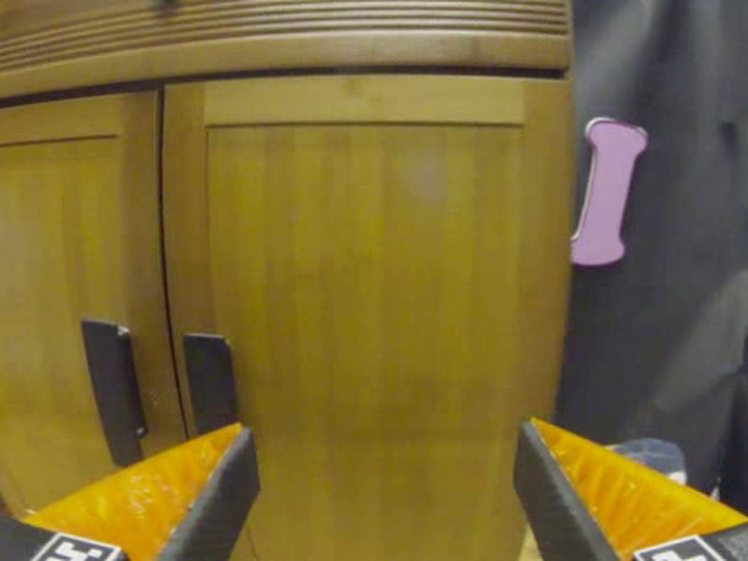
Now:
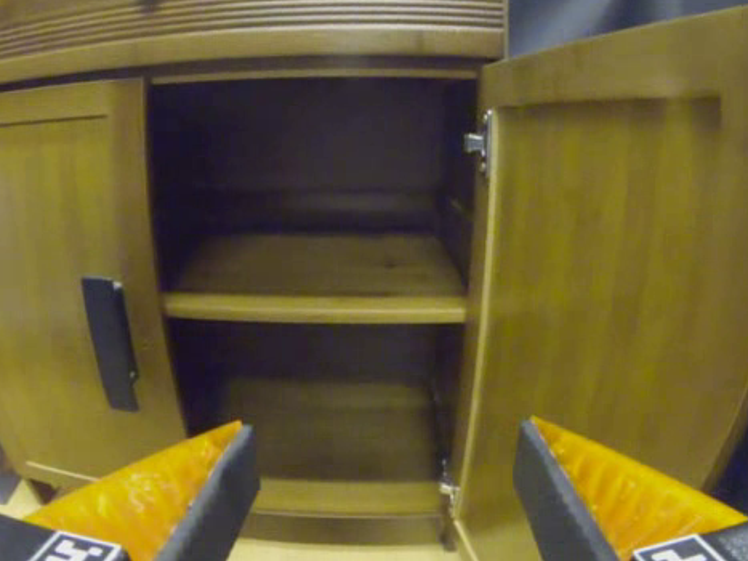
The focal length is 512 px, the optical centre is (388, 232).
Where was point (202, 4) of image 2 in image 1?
[225, 8]
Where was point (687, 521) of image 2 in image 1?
on the gripper
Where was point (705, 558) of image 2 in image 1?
on the gripper
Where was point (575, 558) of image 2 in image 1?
on the gripper
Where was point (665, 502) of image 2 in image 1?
on the gripper
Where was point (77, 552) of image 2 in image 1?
on the gripper
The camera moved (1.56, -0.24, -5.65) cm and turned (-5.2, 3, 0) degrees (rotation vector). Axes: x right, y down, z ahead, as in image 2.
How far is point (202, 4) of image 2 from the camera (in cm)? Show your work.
Match in image 1: (225, 8)
Lens distortion: too large to triangulate
Depth by eye ≈ 34.4 cm
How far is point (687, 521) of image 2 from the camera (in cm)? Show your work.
Match in image 1: it moves with the camera, so can't triangulate
Depth by eye ≈ 8.0 cm
